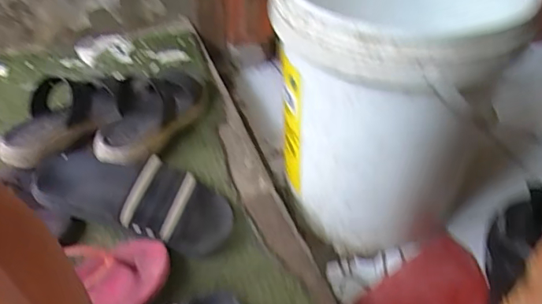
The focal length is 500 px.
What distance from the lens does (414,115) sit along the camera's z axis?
54.1 centimetres

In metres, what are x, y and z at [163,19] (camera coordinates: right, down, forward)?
(-0.243, -0.300, 1.125)

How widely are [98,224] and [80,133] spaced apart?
0.20 m

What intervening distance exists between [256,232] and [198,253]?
8.5 cm

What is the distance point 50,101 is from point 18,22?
300 millimetres

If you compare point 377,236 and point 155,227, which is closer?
point 155,227

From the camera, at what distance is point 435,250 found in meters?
0.71

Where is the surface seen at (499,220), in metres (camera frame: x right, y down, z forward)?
(0.272, 0.081, 0.586)

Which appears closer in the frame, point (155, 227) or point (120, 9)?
point (155, 227)

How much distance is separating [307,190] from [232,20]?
68.2 cm

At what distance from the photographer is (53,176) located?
2.242 feet

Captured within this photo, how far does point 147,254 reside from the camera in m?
0.61

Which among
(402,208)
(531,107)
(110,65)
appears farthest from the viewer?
(110,65)

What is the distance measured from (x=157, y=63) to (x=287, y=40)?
0.48 metres

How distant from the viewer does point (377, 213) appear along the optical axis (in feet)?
2.23

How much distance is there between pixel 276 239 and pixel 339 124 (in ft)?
0.58

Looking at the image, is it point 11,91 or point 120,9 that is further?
point 120,9

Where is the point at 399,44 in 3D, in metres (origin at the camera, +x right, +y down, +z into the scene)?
(0.126, -0.106, 0.487)

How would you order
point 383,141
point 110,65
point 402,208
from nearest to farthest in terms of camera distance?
point 383,141 < point 402,208 < point 110,65

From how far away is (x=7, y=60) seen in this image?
3.447 feet

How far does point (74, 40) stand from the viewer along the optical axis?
1090 millimetres

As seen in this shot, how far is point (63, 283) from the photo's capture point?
32.9 cm

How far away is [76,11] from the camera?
3.558 ft
